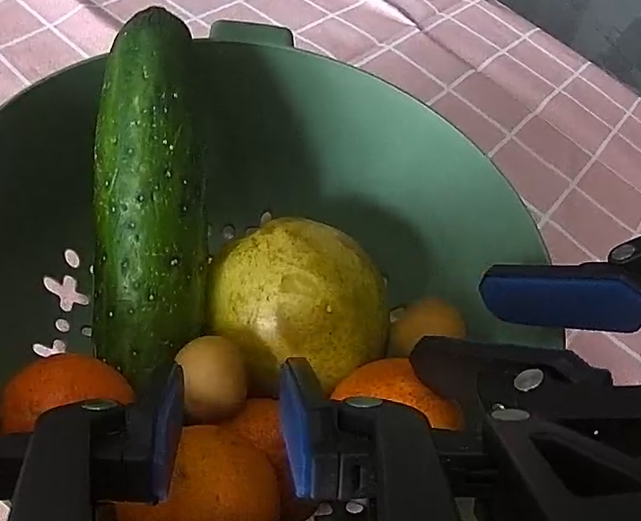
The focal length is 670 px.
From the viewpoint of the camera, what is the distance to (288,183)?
279mm

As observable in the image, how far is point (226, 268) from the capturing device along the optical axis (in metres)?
0.22

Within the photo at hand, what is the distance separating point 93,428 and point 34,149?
0.15 metres

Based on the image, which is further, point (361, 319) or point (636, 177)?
point (636, 177)

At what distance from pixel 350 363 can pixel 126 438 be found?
0.12 metres

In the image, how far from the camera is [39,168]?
0.717ft

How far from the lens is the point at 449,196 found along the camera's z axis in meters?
0.25

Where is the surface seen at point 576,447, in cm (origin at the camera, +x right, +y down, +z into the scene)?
(3.7, 2.7, 8.8)

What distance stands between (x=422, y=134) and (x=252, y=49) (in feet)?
0.24

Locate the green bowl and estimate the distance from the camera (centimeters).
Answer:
[414, 154], 25.2 centimeters

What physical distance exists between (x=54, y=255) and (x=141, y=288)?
63 millimetres

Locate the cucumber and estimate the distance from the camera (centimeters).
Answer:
(150, 201), 20.0 centimeters

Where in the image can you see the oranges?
(198,492)

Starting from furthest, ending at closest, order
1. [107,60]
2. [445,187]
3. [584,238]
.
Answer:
[584,238] → [445,187] → [107,60]

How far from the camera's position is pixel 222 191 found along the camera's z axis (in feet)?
0.92

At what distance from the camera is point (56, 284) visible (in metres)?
0.25

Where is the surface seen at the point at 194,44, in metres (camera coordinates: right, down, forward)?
(-0.046, -0.081, 0.238)

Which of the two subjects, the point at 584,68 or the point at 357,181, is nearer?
the point at 357,181

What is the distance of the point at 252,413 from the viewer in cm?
19.7

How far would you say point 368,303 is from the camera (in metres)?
0.22
